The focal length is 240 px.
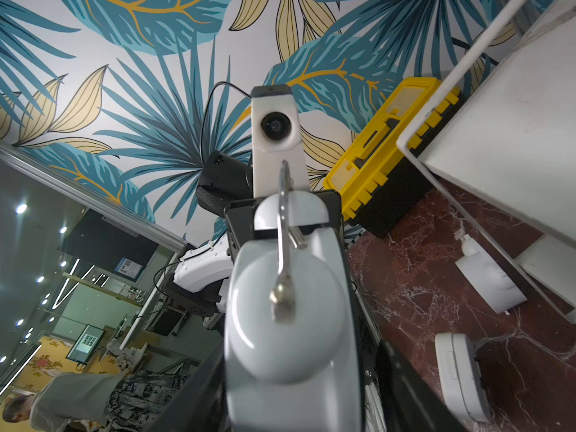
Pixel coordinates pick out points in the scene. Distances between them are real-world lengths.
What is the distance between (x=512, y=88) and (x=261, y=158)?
6.51 inches

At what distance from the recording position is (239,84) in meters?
0.59

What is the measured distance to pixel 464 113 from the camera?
16.2 cm

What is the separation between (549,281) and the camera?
0.692 feet

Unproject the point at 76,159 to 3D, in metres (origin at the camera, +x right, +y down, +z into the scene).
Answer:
(-0.531, -0.133, 0.644)

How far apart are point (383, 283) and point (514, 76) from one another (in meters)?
0.50

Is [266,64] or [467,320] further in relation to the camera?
[266,64]

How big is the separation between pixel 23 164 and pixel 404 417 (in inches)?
35.05

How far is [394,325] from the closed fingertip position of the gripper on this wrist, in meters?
0.48

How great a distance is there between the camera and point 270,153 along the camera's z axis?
0.18 metres

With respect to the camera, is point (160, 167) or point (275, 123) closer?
point (275, 123)

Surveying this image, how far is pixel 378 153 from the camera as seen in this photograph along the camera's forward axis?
1.743 feet

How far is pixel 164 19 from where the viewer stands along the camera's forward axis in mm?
526

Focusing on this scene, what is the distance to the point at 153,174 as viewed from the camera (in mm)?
677

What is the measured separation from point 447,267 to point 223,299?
449 mm

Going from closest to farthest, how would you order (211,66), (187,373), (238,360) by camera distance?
(238,360) → (211,66) → (187,373)

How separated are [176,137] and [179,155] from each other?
0.04 meters

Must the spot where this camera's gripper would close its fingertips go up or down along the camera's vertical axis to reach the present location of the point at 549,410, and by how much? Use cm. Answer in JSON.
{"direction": "down", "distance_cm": 17.0}

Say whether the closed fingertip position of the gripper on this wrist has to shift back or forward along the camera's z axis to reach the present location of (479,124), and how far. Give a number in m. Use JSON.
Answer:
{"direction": "forward", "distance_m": 0.053}

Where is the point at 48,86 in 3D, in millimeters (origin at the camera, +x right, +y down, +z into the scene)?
(-530, -268, 569)

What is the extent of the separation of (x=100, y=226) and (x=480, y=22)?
1.20 m

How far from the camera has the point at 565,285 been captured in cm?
20.1

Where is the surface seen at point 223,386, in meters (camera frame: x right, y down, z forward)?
(-0.022, 0.055, 0.086)

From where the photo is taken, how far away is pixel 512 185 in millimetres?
114

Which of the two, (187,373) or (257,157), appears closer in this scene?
(257,157)

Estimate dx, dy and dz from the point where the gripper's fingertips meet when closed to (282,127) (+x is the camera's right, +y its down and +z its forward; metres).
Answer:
(-0.010, -0.109, 0.078)

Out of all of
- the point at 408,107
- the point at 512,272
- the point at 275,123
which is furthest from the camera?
the point at 408,107
